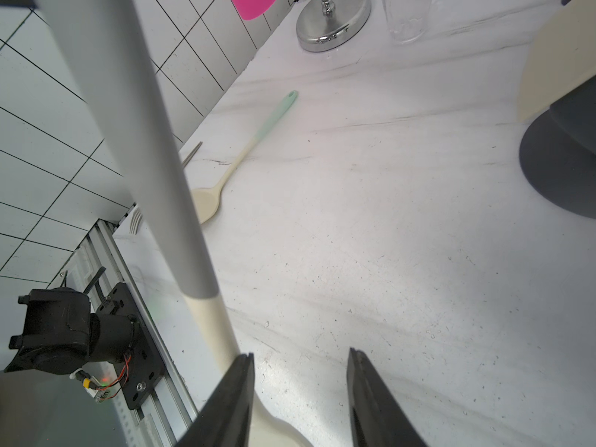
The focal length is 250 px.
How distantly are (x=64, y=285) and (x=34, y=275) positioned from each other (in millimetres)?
76

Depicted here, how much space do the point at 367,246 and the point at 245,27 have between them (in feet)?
1.959

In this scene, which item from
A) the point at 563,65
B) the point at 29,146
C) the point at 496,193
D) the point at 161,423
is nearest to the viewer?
the point at 563,65

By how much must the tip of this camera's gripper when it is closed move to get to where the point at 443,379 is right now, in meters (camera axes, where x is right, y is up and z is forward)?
(0.139, -0.089, 0.145)

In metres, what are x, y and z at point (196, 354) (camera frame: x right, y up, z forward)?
(-0.144, -0.174, 0.356)

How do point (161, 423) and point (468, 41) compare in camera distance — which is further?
point (468, 41)

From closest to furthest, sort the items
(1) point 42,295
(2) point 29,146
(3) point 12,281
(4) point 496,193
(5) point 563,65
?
(5) point 563,65 < (4) point 496,193 < (1) point 42,295 < (2) point 29,146 < (3) point 12,281

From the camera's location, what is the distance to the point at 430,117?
0.343m

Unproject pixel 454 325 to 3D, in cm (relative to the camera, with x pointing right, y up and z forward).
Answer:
(15.7, -9.6, 25.1)

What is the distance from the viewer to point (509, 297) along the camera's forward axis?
242 millimetres

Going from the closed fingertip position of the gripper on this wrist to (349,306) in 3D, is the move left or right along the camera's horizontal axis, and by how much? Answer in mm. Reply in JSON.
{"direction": "right", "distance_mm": 61}

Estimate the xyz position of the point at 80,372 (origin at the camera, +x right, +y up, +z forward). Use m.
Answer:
(-0.354, -0.226, 0.405)

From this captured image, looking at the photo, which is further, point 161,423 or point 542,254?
point 161,423

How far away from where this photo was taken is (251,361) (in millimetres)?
91

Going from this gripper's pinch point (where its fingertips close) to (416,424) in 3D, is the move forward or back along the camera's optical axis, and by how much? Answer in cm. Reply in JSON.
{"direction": "forward", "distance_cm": 14.0}

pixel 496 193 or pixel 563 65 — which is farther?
pixel 496 193

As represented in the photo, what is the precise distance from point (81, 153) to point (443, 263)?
0.666 meters

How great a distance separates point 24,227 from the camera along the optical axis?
50.2 cm

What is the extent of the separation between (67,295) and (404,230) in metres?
0.441

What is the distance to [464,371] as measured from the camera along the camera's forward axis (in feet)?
0.772

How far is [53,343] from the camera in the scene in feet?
0.963

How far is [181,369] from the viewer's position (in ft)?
1.172

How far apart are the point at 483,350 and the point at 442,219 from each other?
5.05 inches

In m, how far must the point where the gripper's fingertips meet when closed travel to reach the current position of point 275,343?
0.242

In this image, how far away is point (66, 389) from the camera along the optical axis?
0.431m

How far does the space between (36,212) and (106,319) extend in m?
0.317

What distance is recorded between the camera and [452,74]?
1.161 feet
